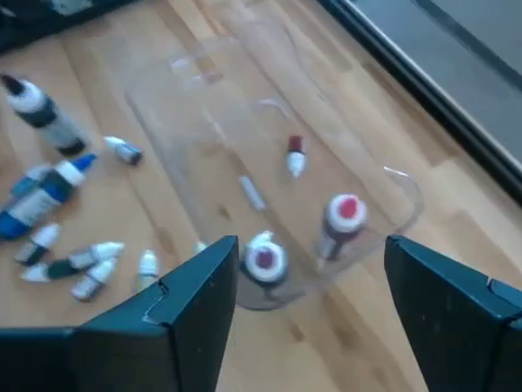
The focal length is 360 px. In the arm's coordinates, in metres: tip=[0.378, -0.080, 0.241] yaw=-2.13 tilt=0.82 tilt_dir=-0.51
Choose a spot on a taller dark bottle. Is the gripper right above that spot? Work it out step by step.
Taller dark bottle: at (33, 105)
Where the gripper would land: (313, 332)
Gap right in the picture ≈ -0.264 m
Gap up in the picture ≈ 0.195 m
Picture right, in the arm's axes = (cos(yaw), sin(yaw)) = (cos(-2.13), sin(-2.13)) = (-0.531, -0.848)
Picture up, in the arm's axes = (-sin(yaw), cos(yaw)) = (0.848, -0.531)
Move = gap right × picture right + gap up × picture up = -0.264 × (-0.531, -0.848) + 0.195 × (0.848, -0.531) = (0.306, 0.120) m
Goal = tip + move = (0.378, -0.080) + (0.306, 0.120) = (0.684, 0.040) m
Distance to move = √(0.306² + 0.120²) = 0.329 m
Lined up (within 0.02 m)? 0.329 ≥ 0.02, so no
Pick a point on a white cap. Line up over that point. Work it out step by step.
White cap: at (45, 237)
Where the gripper would land: (313, 332)
Gap right in the picture ≈ -0.271 m
Gap up in the picture ≈ 0.088 m
Picture right, in the arm's axes = (cos(yaw), sin(yaw)) = (cos(-2.13), sin(-2.13)) = (-0.531, -0.848)
Picture up, in the arm's axes = (-sin(yaw), cos(yaw)) = (0.848, -0.531)
Move = gap right × picture right + gap up × picture up = -0.271 × (-0.531, -0.848) + 0.088 × (0.848, -0.531) = (0.219, 0.183) m
Goal = tip + move = (0.378, -0.080) + (0.219, 0.183) = (0.597, 0.103) m
Distance to move = √(0.219² + 0.183²) = 0.285 m
Lined up before the move (within 0.02 m)? 0.285 ≥ 0.02, so no
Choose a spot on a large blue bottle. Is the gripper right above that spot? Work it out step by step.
Large blue bottle: at (13, 221)
Where the gripper would land: (313, 332)
Gap right in the picture ≈ -0.296 m
Gap up in the picture ≈ 0.099 m
Picture right, in the arm's axes = (cos(yaw), sin(yaw)) = (cos(-2.13), sin(-2.13)) = (-0.531, -0.848)
Picture up, in the arm's axes = (-sin(yaw), cos(yaw)) = (0.848, -0.531)
Move = gap right × picture right + gap up × picture up = -0.296 × (-0.531, -0.848) + 0.099 × (0.848, -0.531) = (0.241, 0.198) m
Goal = tip + move = (0.378, -0.080) + (0.241, 0.198) = (0.619, 0.118) m
Distance to move = √(0.241² + 0.198²) = 0.312 m
Lined up (within 0.02 m)? 0.312 ≥ 0.02, so no
